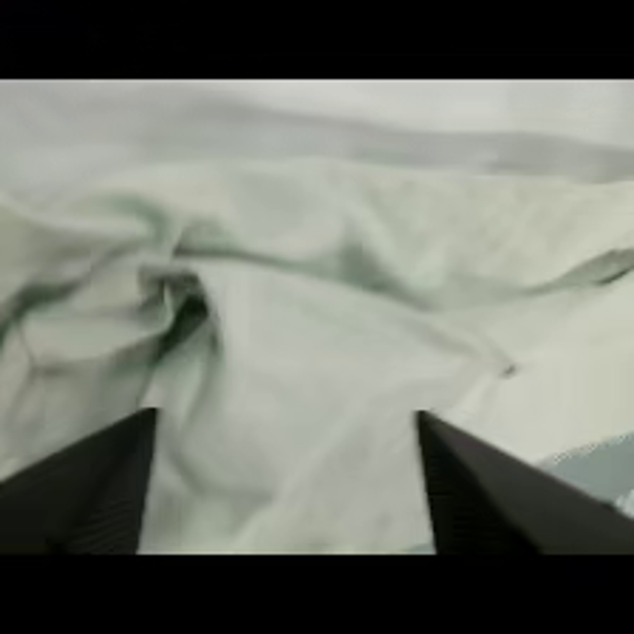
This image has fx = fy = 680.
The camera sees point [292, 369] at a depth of 27.1 centimetres.
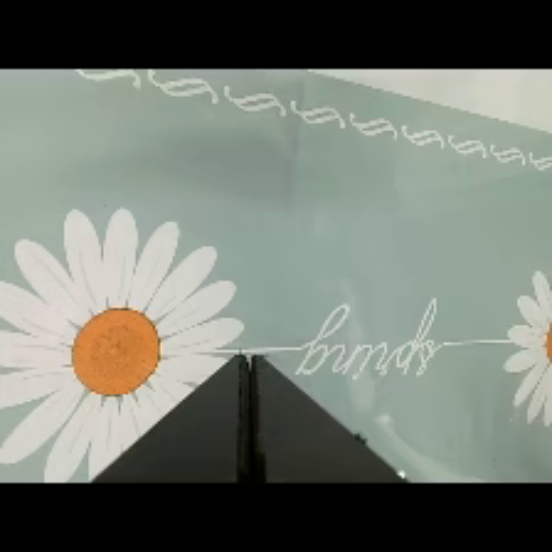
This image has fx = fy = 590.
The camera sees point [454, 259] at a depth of 34.5 centimetres.
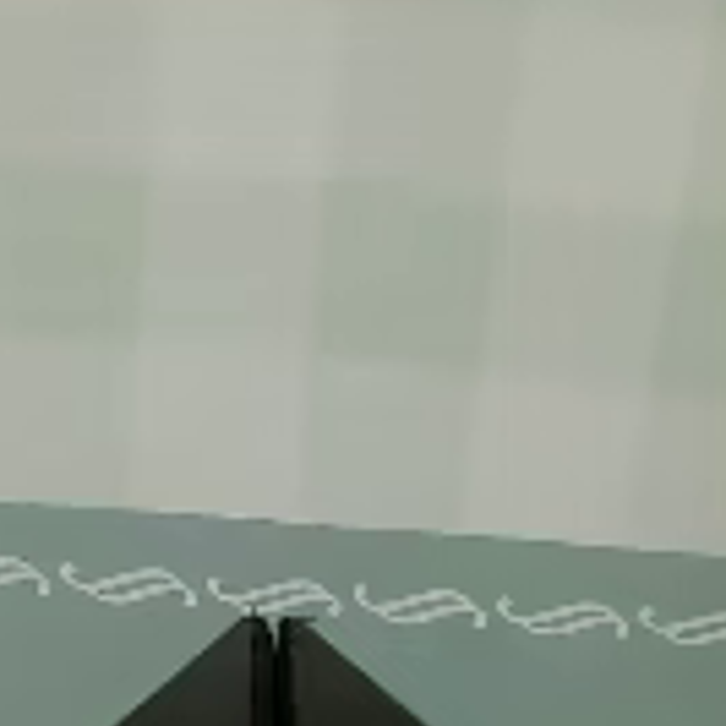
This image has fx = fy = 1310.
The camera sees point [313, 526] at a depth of 31.3 centimetres.
